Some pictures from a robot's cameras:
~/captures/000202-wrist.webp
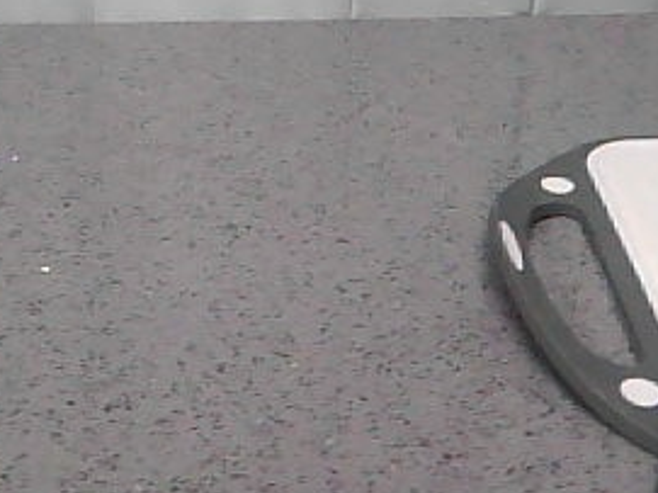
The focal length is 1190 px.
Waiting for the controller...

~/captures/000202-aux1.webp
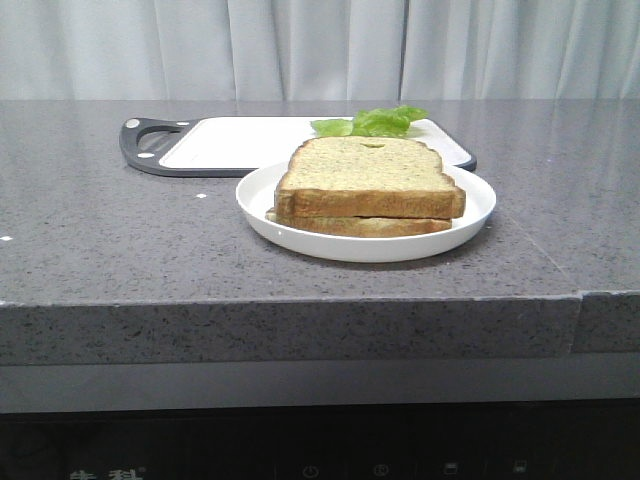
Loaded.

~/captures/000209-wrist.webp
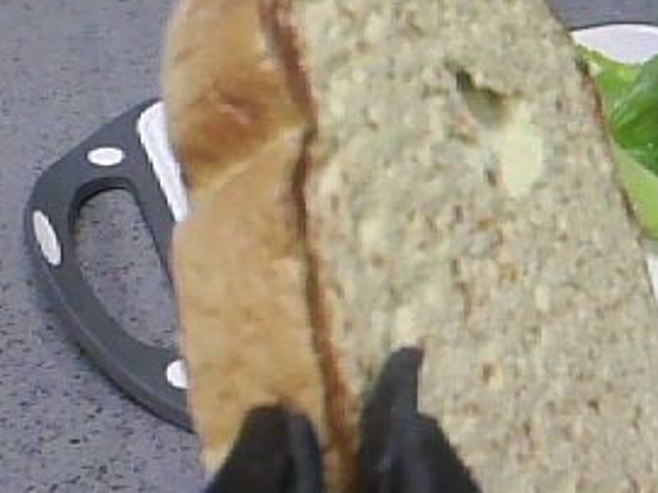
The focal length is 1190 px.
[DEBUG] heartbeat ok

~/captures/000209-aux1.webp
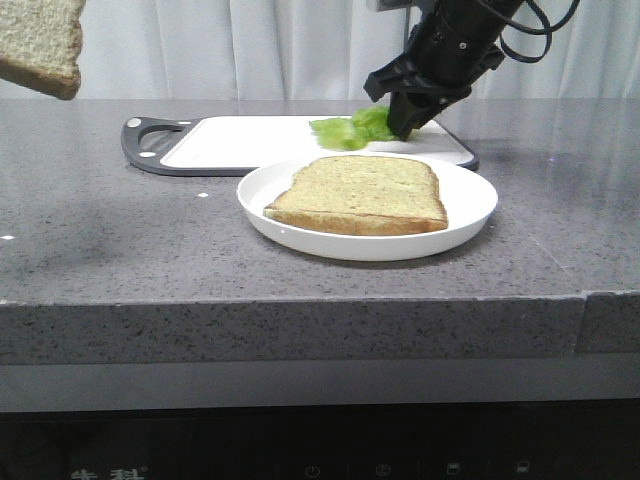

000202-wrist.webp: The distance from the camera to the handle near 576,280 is four hundred ninety-four millimetres.
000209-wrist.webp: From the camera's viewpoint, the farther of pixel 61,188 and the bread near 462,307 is pixel 61,188.
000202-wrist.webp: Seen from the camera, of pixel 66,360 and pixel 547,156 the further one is pixel 547,156.
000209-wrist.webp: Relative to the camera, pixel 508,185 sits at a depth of one hundred fifty-seven millimetres.
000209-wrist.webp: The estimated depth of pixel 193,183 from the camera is one hundred thirty millimetres.
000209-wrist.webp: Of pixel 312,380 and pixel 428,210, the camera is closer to pixel 312,380.
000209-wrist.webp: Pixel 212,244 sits one hundred twenty-seven millimetres from the camera.
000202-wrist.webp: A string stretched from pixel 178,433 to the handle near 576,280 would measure one hundred eighty-two millimetres.
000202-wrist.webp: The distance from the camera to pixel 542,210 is five hundred thirty-one millimetres.
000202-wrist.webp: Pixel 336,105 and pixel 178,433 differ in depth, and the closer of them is pixel 178,433.
